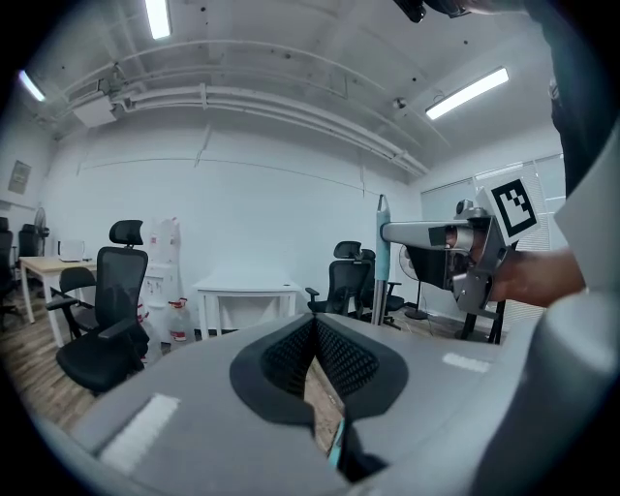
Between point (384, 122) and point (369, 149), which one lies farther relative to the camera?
point (384, 122)

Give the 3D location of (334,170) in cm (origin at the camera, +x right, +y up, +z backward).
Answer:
(35.0, 111.3, -200.7)

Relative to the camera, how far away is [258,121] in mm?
1616

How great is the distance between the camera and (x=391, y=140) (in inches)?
89.54

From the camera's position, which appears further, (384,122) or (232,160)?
(384,122)

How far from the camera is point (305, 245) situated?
179.8 cm

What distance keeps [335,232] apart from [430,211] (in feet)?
6.309

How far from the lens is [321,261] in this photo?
1868mm

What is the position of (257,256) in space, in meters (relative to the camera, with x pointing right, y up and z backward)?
(-0.600, -0.119, -1.588)

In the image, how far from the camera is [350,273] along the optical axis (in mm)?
1347

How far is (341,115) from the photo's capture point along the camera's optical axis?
1.938m

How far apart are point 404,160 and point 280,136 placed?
79.08 inches

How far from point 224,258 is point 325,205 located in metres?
1.399

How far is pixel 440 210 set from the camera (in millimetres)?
2038

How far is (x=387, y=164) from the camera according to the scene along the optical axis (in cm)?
247.8

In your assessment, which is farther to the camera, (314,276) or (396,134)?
(396,134)

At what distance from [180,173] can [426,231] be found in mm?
2143
